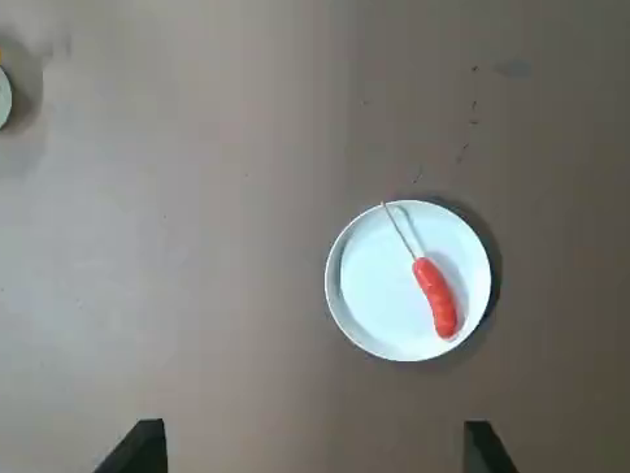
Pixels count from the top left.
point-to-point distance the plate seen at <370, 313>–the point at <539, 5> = 37.4 centimeters
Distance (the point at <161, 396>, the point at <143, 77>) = 38.2 centimeters
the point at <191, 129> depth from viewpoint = 58.0 centimeters
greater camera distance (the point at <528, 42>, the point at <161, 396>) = the point at <161, 396>
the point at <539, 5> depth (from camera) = 50.8 centimeters
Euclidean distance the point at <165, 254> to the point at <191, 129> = 14.9 centimeters
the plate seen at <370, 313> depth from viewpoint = 57.6 centimeters
